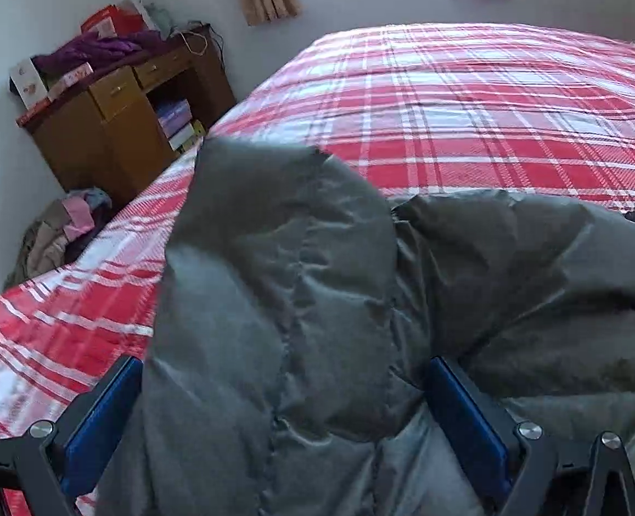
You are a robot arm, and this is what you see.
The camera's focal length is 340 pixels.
[request] Depth reading at the grey puffer jacket at pixel (335,320)? Answer in a sentence.
[reply] The camera sees the grey puffer jacket at pixel (335,320) at a depth of 0.104 metres.
[request] What's the range from the camera to the desk at pixel (125,118)? Answer in a sentence.
[reply] The z-distance from the camera to the desk at pixel (125,118) is 1.176 metres.
[request] For this image, determine the depth of the point at (186,360). Answer in a sentence.
[reply] Seen from the camera, the point at (186,360) lies at a depth of 0.098 metres.
[request] which of the point at (271,200) and the point at (210,78) does the camera see from farther away
Answer in a sentence.
[reply] From the camera's viewpoint, the farther of the point at (271,200) and the point at (210,78) is the point at (210,78).
[request] How far is the desk at pixel (125,118) to the point at (230,35)? Answer in a sentence.
[reply] The straight-line distance between the desk at pixel (125,118) and the point at (230,35) is 0.980 metres.
[request] Give the depth of the point at (295,12) relative to the camera. Answer in a sentence.
[reply] Along the camera's viewing axis, the point at (295,12) is 1.531 metres out.
[request] How far is the grey puffer jacket at pixel (335,320) away from the point at (94,459)? Answer in a sentence.
[reply] The actual distance between the grey puffer jacket at pixel (335,320) and the point at (94,459) is close to 0.083 metres.
